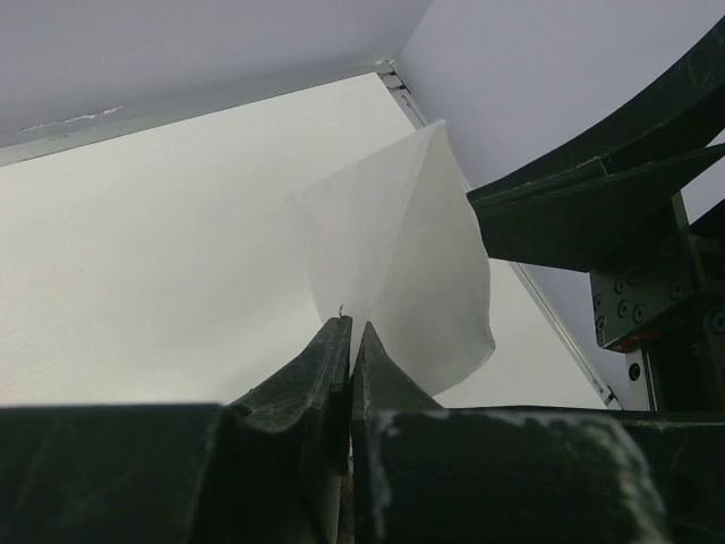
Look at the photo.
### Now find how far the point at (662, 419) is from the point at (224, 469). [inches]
about 4 inches

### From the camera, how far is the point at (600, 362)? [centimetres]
about 68 centimetres

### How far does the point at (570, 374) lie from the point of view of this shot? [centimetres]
about 65 centimetres

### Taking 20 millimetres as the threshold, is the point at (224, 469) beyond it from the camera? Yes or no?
yes

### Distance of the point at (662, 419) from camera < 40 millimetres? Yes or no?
no

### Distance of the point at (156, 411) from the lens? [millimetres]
about 34 millimetres

